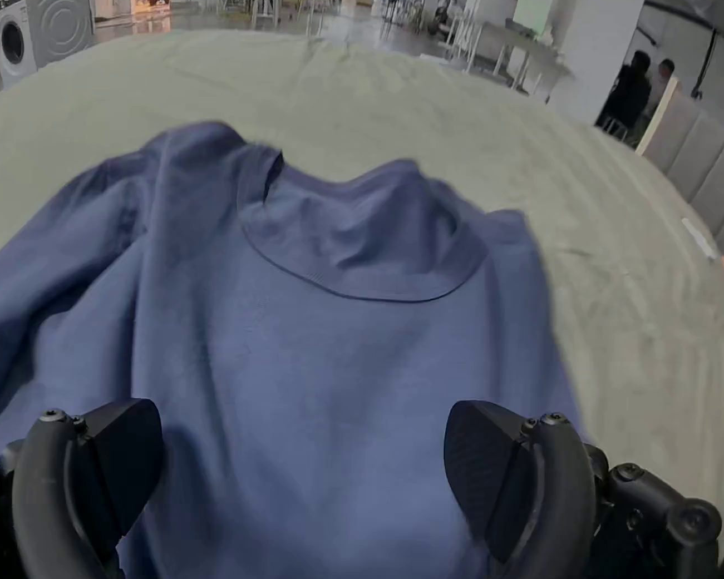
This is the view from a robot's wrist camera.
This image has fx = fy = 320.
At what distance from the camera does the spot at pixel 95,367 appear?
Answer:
Its depth is about 10.4 cm.
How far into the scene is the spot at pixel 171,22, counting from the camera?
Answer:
Looks like 295.5 cm.
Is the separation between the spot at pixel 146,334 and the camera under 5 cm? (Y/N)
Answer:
N
